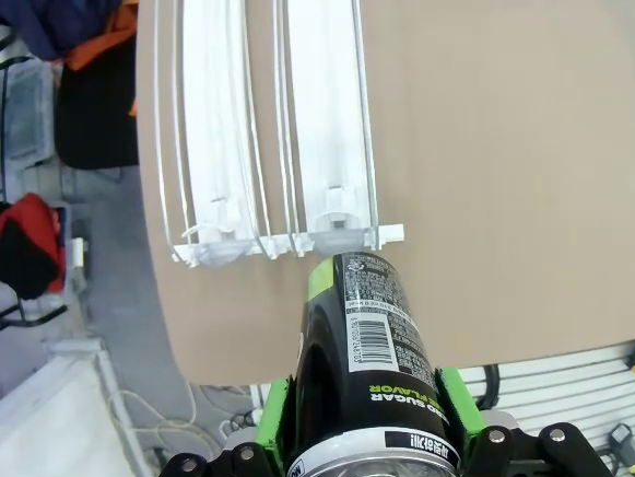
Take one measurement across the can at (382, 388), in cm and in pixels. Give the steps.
Real span ≈ 4.8 cm
Edge pixels: (295, 388), (435, 388)
Span in pixels = 435 - 295 = 140 px
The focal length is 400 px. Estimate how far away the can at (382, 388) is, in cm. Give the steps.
Depth = focal length × real span / span in pixels = 400 × 4.8 / 140 = 13.7 cm
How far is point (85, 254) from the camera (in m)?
1.328
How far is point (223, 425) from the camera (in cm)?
148.1
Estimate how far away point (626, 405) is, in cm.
62.7
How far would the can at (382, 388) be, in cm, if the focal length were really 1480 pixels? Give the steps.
Depth = focal length × real span / span in pixels = 1480 × 4.8 / 140 = 50.7 cm
